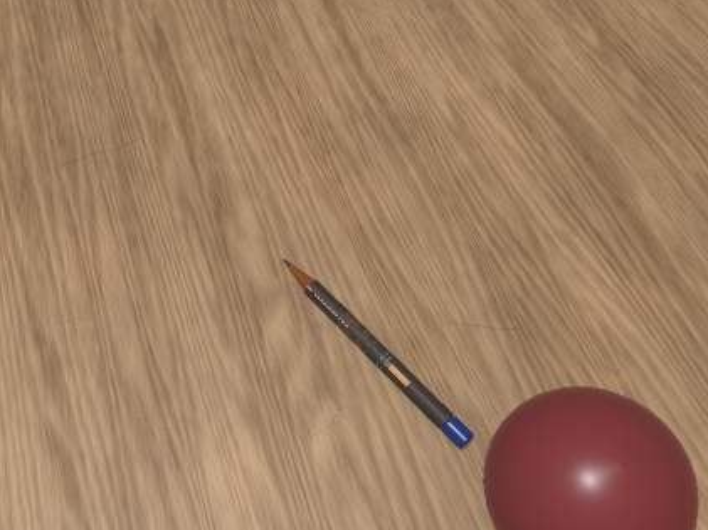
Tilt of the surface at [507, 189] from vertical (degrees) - 90 degrees
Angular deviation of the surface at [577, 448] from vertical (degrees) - 67 degrees
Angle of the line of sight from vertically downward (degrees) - 30 degrees
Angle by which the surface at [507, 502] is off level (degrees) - 70 degrees
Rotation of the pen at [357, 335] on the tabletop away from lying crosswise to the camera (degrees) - 47 degrees
